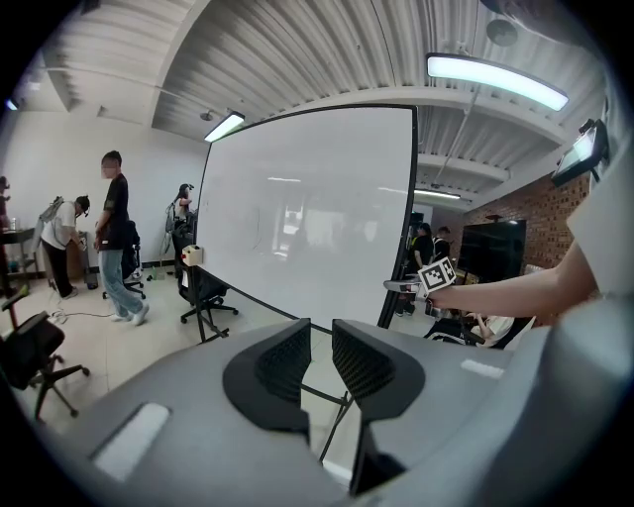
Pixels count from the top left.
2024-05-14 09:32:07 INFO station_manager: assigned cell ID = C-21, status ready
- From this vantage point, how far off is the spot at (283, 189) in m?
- 0.565 m.
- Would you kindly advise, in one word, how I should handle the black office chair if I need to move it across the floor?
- Roll
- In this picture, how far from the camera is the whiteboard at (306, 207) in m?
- 0.534 m.
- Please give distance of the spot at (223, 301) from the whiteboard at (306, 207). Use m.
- 1.927 m.
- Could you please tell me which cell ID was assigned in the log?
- C-21
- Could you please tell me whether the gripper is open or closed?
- It is slightly open.
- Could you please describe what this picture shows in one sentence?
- A fisheye view from a gripper shows a bright indoor room with a large board on a stand, several people, black office chairs and a brick wall on the right.
